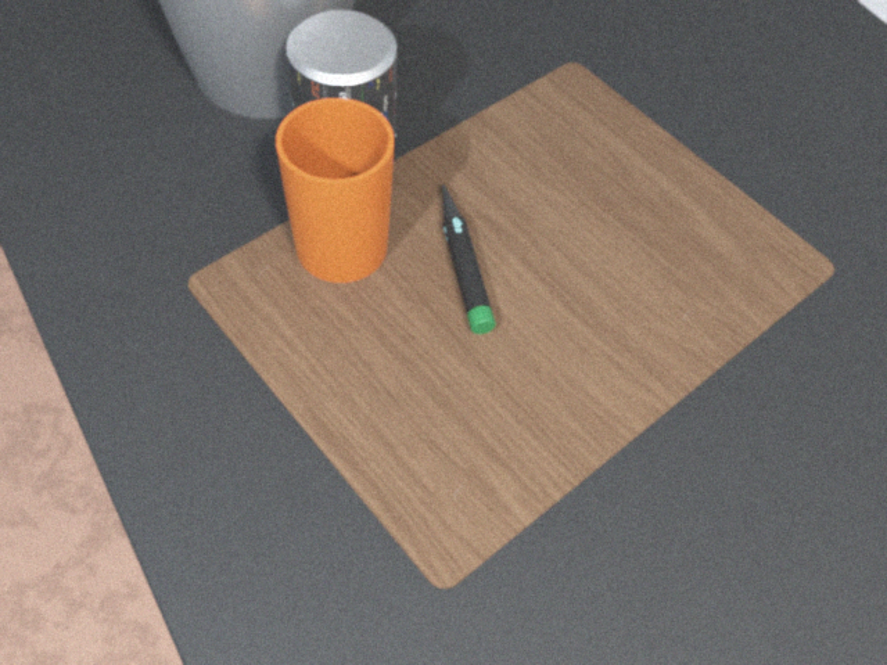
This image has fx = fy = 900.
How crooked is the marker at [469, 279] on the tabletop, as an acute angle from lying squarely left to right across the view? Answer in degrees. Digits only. 78
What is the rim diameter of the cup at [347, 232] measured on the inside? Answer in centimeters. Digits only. 6.6
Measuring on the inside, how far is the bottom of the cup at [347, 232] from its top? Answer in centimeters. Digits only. 9.8
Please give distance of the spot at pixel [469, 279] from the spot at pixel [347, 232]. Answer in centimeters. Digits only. 9.2
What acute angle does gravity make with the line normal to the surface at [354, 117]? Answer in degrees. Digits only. 89
